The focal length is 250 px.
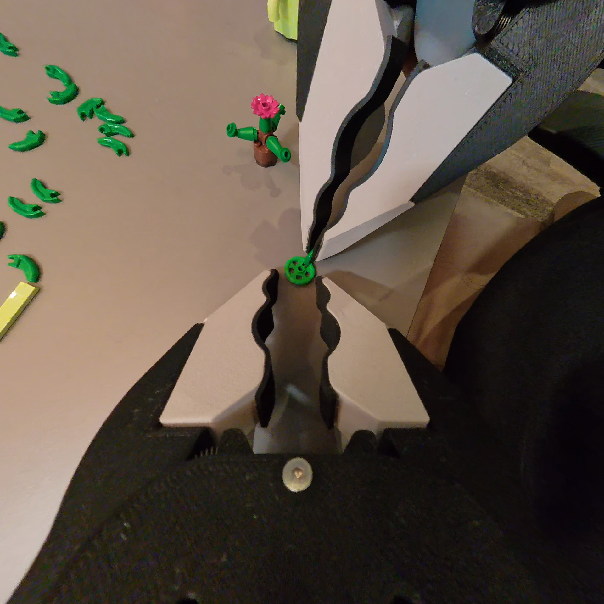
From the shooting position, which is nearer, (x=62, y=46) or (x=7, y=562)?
(x=7, y=562)

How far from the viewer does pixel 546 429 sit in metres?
0.123

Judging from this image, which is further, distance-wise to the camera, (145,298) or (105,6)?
(105,6)

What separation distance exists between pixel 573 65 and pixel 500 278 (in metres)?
0.129

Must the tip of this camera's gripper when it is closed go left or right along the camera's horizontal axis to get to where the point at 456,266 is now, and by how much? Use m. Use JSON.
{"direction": "right", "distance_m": 0.108}

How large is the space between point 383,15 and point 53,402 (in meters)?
0.210

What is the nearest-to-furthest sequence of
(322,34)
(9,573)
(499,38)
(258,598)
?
(258,598), (499,38), (322,34), (9,573)

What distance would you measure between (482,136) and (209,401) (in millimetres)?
114

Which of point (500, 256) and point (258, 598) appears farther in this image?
point (500, 256)

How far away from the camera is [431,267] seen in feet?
0.565

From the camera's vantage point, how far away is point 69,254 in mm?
142

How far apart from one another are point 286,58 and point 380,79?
0.526 ft

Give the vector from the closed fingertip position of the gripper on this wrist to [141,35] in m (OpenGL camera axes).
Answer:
(-0.115, 0.177, -0.029)

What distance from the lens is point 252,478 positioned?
0.162 feet

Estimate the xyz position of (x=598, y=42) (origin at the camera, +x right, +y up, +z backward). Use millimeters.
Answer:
(71, 62, -61)

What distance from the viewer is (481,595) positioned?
37 millimetres

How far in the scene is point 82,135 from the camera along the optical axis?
159 millimetres

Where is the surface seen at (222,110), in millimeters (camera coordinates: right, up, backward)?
(-55, 133, -177)

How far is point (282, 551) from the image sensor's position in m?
0.041

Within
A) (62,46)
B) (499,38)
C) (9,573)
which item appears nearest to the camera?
(499,38)

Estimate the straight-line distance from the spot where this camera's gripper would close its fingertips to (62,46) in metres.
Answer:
0.227

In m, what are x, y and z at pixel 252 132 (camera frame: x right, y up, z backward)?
(-0.029, 0.101, -0.151)

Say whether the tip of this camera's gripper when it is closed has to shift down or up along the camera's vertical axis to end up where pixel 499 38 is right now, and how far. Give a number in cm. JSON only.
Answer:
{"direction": "up", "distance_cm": 5.6}

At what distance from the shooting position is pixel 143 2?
18.9 cm

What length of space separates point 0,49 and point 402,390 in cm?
30.2

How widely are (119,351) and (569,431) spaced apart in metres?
0.224

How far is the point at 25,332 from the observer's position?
130 millimetres
